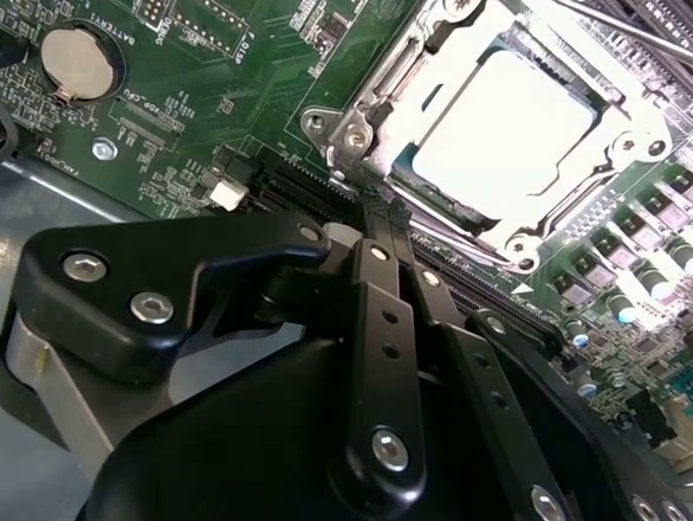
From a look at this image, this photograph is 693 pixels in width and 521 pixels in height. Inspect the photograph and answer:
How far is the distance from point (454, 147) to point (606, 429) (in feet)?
0.28

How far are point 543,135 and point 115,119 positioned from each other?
132mm

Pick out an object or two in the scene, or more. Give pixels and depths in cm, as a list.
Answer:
- cover (369,113): 13.8 cm
- cpu (502,130): 13.8 cm

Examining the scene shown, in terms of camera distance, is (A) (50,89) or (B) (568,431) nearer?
(B) (568,431)

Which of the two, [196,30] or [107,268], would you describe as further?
[196,30]

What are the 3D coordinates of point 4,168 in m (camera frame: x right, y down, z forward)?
(-0.108, -0.029, 0.144)

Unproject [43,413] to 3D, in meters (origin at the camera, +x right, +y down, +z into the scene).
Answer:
(-0.051, 0.026, 0.077)

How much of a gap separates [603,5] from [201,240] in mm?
122

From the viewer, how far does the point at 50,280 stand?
67mm

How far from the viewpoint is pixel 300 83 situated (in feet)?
0.46

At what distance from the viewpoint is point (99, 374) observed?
0.07 meters

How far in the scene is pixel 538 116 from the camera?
136 mm

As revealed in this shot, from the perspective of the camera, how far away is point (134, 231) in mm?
85

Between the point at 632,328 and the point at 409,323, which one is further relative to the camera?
the point at 632,328

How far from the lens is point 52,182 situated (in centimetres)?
15.1

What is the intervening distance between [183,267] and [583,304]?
0.536 feet

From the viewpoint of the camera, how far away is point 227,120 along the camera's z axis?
0.14 metres

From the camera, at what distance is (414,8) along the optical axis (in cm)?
12.6
